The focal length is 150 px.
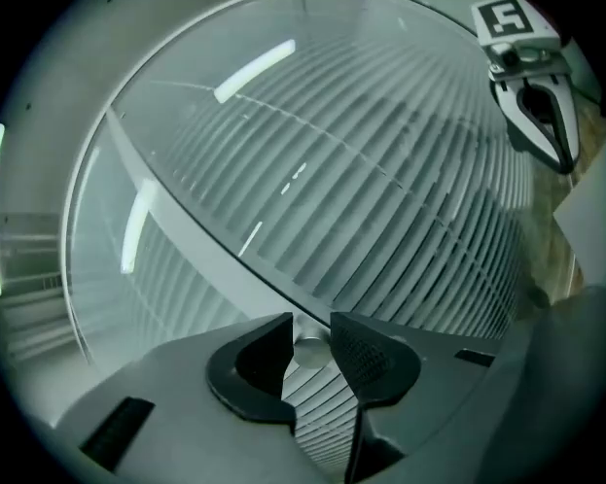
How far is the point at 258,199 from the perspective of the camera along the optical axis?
15.3 cm

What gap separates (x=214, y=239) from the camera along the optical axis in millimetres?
116

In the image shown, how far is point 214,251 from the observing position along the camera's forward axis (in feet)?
0.37

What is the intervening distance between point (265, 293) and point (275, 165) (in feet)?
0.43

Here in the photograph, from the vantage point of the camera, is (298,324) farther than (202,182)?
No

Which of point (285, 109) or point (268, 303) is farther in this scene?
point (285, 109)

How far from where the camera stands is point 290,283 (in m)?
0.15

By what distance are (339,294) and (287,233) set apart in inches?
3.33

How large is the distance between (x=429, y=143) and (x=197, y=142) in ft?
1.04

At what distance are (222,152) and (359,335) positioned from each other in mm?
230

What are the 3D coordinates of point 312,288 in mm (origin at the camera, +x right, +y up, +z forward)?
(10, -48, 148)

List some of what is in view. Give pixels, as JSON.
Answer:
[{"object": "small round knob", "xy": [308, 354]}]

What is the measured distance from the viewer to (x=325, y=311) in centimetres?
14.5

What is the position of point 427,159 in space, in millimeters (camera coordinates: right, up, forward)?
(157, 105, 137)

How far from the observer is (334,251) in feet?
0.48

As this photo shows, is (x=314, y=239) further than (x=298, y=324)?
Yes

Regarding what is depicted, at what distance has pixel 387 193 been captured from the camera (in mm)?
143

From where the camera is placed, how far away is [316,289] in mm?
148
